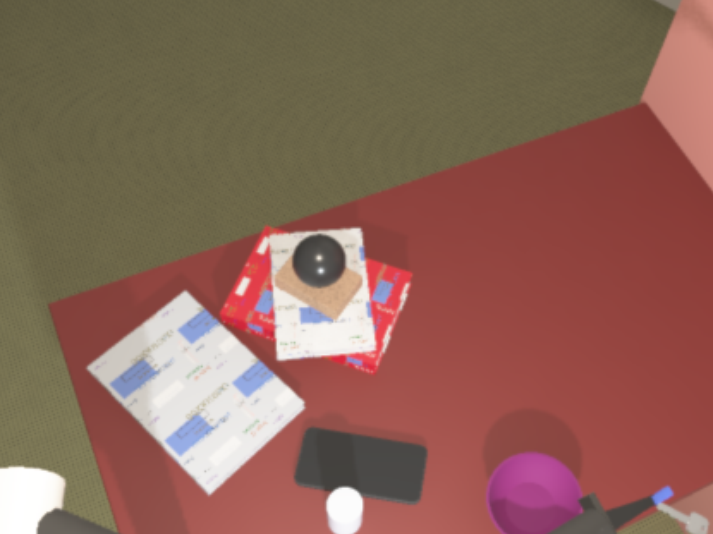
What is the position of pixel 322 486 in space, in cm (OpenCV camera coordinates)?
(-3.9, 25.8, 108.5)

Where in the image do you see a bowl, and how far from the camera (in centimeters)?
(531,497), 108.2 centimeters

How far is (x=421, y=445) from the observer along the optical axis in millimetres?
1112

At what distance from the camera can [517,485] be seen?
3.576ft

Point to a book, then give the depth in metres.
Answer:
(196, 390), 1.140 metres

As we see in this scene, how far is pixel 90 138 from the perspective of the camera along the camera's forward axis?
229.2cm

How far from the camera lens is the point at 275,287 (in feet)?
3.880

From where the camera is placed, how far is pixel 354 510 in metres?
1.024

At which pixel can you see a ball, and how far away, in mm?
[318, 261], 1101 mm

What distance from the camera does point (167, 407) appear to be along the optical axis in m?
1.129

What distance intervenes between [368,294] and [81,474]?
0.952 metres

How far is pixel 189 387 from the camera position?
1.143 m

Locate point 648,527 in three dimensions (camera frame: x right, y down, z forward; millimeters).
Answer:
(586, 526, 1803)

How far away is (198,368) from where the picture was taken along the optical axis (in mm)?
1156

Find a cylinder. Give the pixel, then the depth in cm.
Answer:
(344, 510), 102.4 cm
